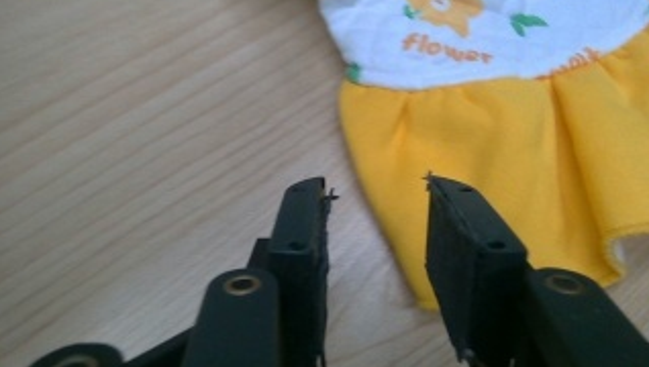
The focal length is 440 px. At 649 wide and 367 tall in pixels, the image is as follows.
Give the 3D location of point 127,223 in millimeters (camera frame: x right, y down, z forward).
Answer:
(-63, 13, 141)

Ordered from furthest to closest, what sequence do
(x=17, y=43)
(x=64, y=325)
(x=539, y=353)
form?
(x=17, y=43) > (x=64, y=325) > (x=539, y=353)

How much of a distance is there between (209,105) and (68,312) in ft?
0.266

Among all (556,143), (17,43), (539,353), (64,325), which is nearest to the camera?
(539,353)

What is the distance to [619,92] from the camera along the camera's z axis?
6.18 inches

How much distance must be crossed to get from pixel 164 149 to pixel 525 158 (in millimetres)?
121

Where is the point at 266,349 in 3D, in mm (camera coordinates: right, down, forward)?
(-8, 22, 57)

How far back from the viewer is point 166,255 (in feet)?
0.447

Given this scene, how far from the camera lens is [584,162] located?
0.144 metres

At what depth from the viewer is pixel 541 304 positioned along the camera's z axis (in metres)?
0.064

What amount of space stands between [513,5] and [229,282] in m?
0.160

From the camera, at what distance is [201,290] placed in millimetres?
131

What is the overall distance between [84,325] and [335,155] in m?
0.092

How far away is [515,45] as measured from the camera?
16.7 cm

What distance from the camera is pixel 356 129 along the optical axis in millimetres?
153

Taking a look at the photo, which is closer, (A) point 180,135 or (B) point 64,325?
(B) point 64,325

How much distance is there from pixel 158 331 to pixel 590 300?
0.110 meters

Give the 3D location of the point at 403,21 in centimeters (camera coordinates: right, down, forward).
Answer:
(3.0, -6.2, 16.8)

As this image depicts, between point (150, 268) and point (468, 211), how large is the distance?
97 millimetres

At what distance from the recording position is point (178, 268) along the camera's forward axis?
13.4 cm

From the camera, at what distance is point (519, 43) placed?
16.8 cm

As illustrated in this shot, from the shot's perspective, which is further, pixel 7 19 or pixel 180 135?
pixel 7 19

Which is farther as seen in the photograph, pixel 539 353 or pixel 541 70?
pixel 541 70
